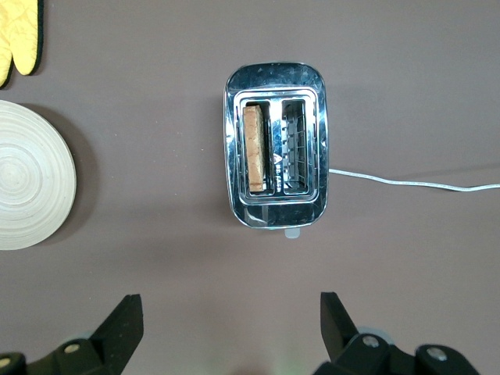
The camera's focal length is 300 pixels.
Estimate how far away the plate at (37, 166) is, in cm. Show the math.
Real size ≈ 26.4 cm
Edge pixels: (38, 115), (38, 242)
Size in pixels = 242 - 115 = 127 px
Depth = focal length · real size / size in pixels = 300 · 26.4 / 127 = 62.4 cm
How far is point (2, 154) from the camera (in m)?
0.614
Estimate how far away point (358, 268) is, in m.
0.658
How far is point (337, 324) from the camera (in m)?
0.119
